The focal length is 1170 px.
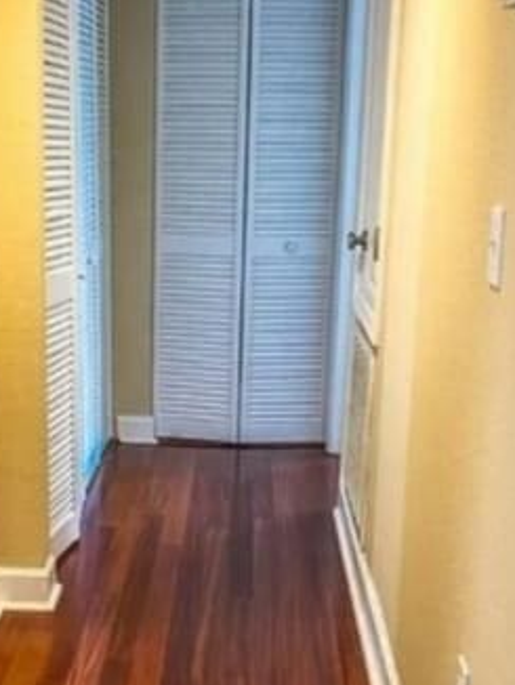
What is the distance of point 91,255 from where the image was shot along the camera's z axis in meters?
4.51

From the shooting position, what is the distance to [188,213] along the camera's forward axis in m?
4.93

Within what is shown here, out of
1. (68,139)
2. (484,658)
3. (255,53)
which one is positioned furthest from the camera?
(255,53)

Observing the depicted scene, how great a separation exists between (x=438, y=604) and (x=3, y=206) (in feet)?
5.22

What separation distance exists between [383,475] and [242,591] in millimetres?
679

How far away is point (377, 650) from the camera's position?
2965mm

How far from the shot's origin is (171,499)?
434 centimetres

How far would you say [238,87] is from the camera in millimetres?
4826

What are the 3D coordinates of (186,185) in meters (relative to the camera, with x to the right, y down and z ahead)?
(-0.30, -0.65, 4.91)

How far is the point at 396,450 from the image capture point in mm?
2888

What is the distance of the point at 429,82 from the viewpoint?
8.54 feet

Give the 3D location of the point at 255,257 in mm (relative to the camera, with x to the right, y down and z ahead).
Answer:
(-15, -351, 4932)

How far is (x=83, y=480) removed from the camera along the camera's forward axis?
4.21 m

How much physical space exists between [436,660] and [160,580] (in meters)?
1.51

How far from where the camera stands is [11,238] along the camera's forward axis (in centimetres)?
310

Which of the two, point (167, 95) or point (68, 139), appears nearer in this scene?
point (68, 139)

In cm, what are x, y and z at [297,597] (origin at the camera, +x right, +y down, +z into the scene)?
(12, 76, 348)

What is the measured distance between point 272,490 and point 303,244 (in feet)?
3.55

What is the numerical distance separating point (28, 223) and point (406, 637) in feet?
4.75

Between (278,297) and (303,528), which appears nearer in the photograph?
(303,528)

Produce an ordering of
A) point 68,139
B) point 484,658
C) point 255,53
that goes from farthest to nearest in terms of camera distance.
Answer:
point 255,53, point 68,139, point 484,658

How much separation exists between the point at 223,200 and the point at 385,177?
172 cm

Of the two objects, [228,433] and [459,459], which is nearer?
[459,459]
